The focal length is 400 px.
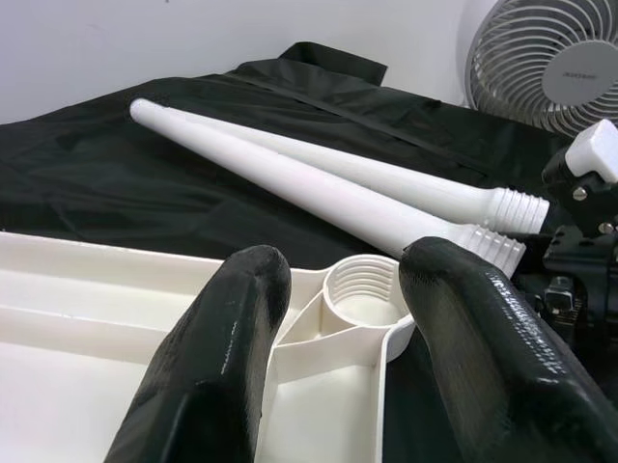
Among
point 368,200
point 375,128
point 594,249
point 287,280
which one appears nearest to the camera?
point 287,280

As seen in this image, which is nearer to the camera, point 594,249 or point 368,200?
point 594,249

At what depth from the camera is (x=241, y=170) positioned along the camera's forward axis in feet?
1.030

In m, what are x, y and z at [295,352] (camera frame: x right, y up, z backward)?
(-0.007, -0.056, -0.182)

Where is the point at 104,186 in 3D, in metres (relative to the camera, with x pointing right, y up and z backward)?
(-0.171, 0.036, -0.326)

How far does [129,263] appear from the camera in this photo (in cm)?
22.8

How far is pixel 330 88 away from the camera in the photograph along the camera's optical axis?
1.716 ft

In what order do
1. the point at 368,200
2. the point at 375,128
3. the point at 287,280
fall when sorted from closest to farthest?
the point at 287,280 → the point at 368,200 → the point at 375,128

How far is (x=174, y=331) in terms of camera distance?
0.071 meters

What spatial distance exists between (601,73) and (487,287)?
1.559ft

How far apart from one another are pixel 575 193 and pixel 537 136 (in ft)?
0.927

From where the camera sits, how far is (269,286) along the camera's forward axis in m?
0.084

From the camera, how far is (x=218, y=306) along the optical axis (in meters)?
0.071

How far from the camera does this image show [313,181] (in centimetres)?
28.7

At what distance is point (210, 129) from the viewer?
33.9 cm

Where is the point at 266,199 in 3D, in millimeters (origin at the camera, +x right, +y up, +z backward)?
(-37, 26, -325)

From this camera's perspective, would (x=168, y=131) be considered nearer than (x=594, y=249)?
No

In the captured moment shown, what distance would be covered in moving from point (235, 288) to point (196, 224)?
23.1cm

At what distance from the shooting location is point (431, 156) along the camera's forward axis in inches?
14.91

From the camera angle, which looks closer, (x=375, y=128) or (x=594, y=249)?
(x=594, y=249)

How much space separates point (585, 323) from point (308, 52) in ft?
1.761

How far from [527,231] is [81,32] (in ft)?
1.828

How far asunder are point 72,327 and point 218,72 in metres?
0.530
